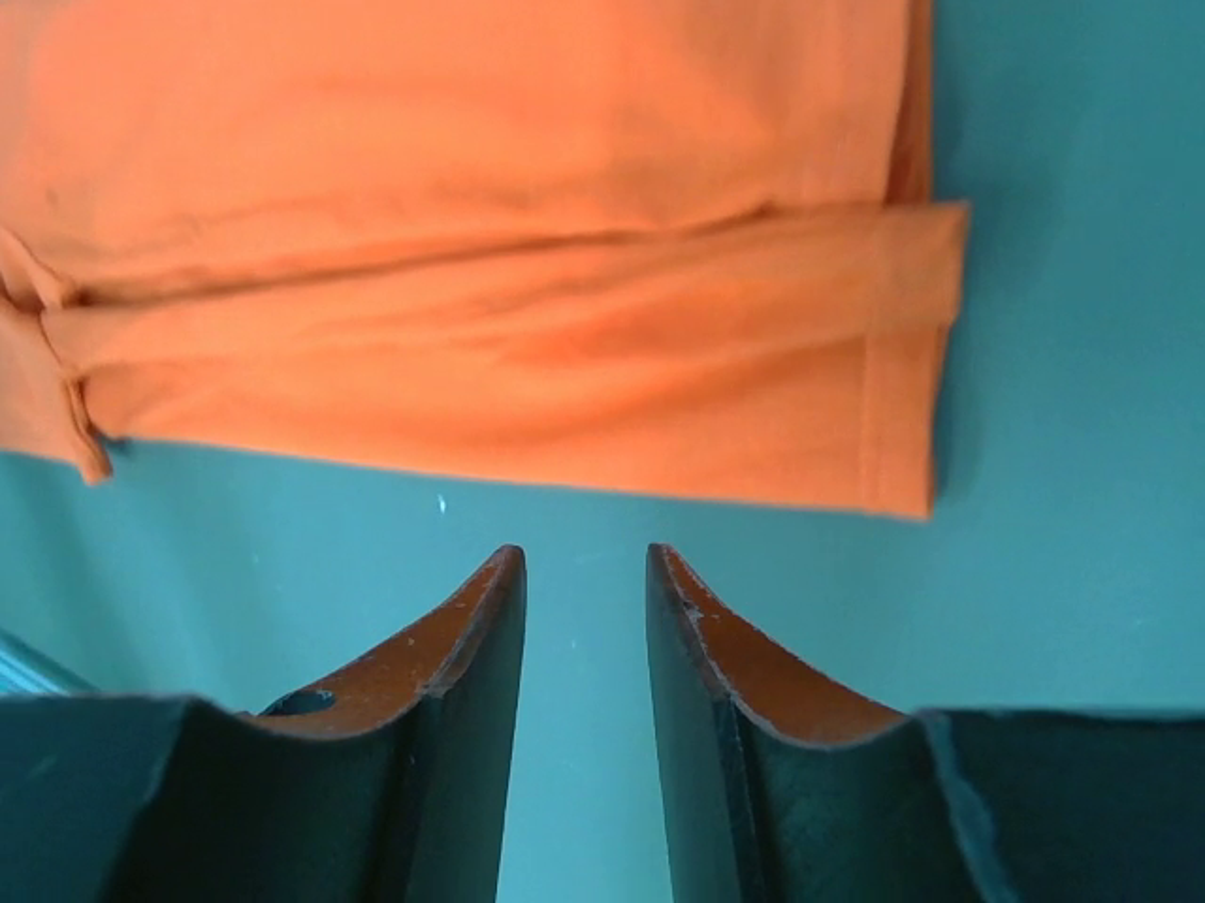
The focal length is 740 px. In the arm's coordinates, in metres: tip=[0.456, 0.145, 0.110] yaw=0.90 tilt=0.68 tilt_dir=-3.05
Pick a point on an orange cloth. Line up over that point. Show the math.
Orange cloth: at (626, 245)
Spot straight below the gripper: (726, 429)
Offset right in the image ≈ -0.032 m
Offset up in the image ≈ 0.050 m
Image right, in the arm's axes = (cos(yaw), sin(yaw)) = (cos(0.90), sin(0.90)) = (0.622, 0.783)
Image up, in the arm's axes = (-sin(yaw), cos(yaw)) = (-0.783, 0.622)
Move = offset right · image right + offset up · image up = -0.032 · (0.622, 0.783) + 0.050 · (-0.783, 0.622) = (-0.059, 0.006) m
New position = tip + move = (0.456, 0.145) + (-0.059, 0.006) = (0.397, 0.151) m
Length of the move = √((-0.059)² + 0.006²) = 0.059 m
Lined up before the move (within 0.02 m)? 0.059 ≥ 0.02, so no
